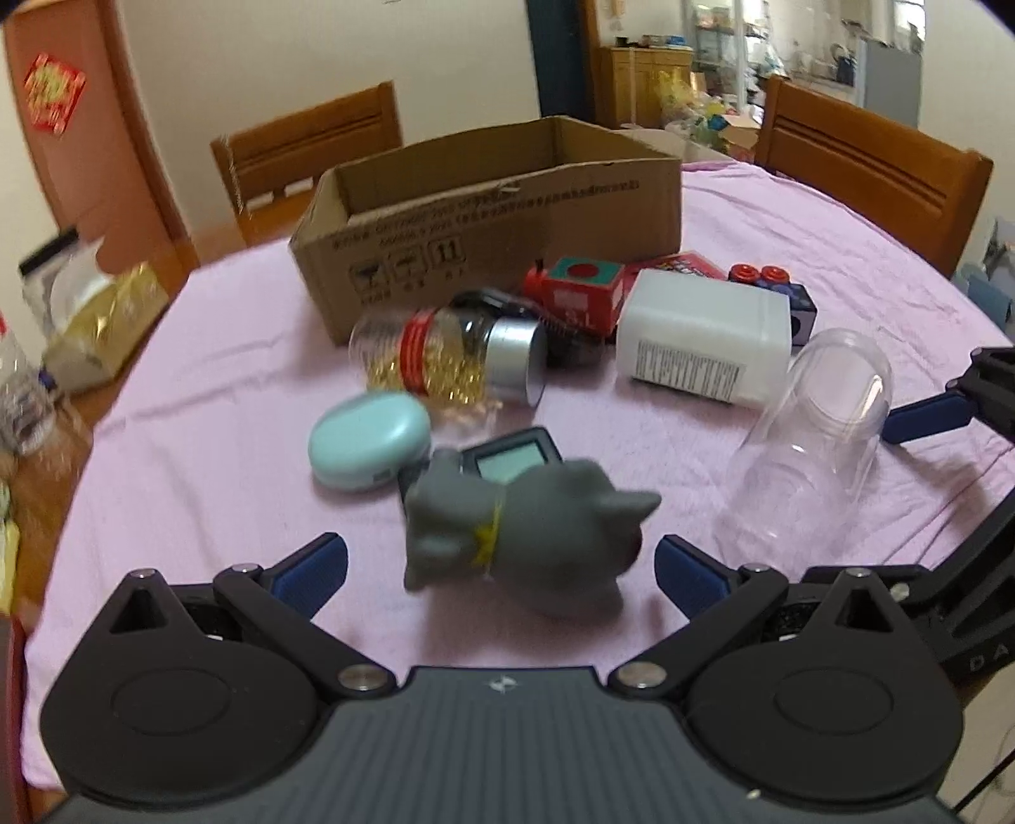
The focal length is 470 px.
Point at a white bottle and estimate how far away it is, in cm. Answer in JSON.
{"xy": [703, 336], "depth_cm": 19.9}
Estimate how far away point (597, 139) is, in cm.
36.2
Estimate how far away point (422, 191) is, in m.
0.455
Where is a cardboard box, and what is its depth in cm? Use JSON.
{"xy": [420, 224], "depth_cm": 25.0}
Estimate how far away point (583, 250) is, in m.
0.288
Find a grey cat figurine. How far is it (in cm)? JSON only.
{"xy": [555, 536], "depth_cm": 12.8}
